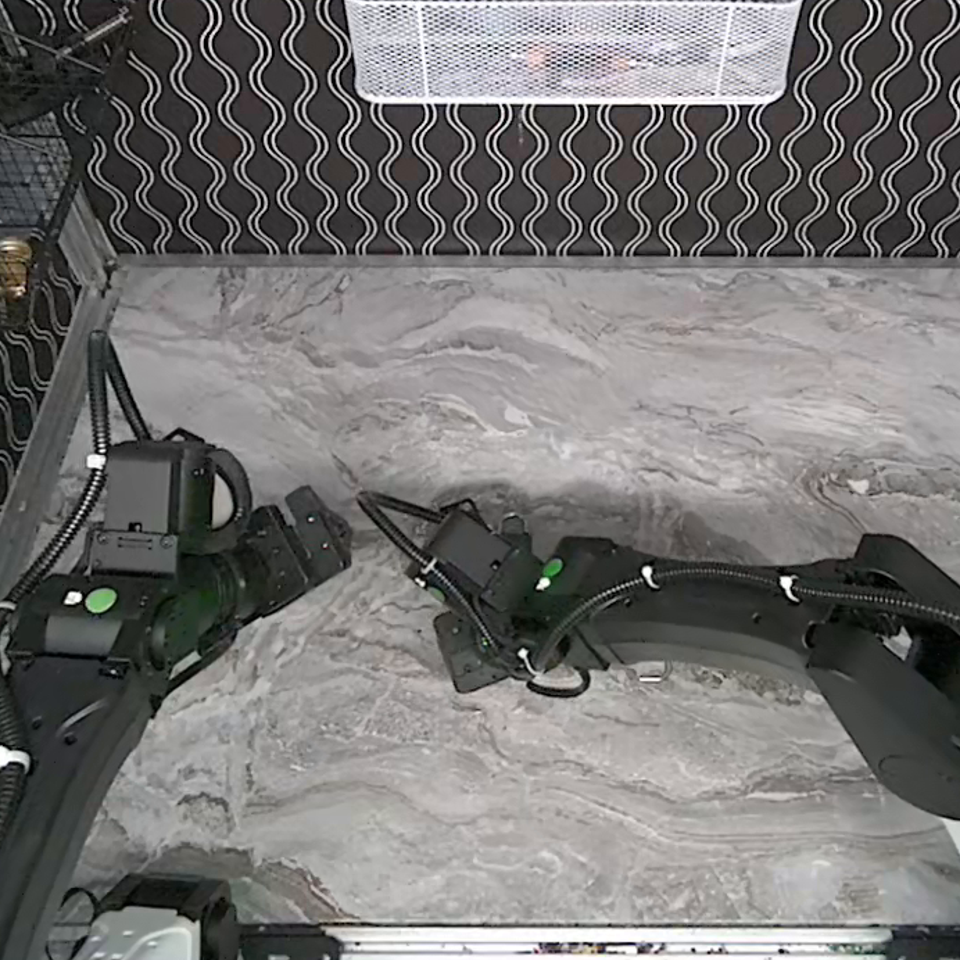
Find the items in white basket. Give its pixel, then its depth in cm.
(529, 56), 97.5 cm
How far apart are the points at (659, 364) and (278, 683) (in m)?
0.511
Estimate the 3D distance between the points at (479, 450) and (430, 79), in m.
0.368
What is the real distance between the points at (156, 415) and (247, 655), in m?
0.303
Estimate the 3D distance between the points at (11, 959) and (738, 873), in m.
0.556
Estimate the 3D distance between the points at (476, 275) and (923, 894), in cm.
76.1
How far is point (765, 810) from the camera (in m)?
0.842
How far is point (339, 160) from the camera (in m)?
1.160
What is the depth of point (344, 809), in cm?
84.5
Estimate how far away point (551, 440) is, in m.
1.066
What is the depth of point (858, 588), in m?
0.549
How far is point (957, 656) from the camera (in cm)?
54.9
